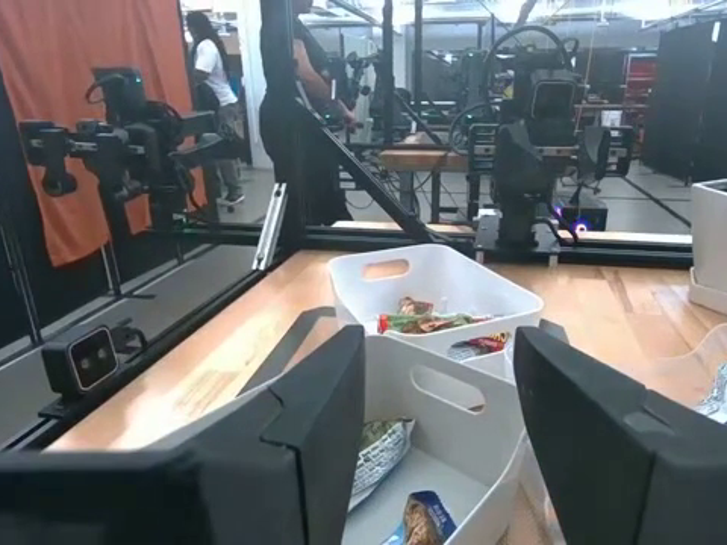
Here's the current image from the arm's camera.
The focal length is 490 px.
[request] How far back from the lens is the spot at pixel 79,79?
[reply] Roughly 2452 mm.
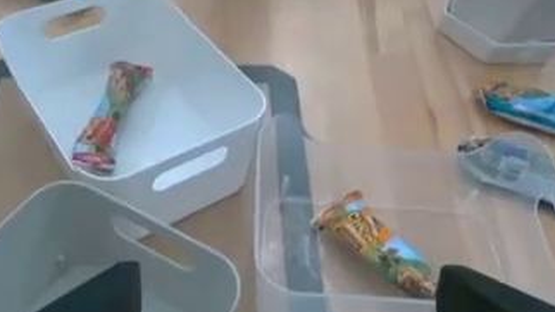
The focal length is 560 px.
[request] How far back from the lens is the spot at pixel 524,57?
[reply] Roughly 583 mm.
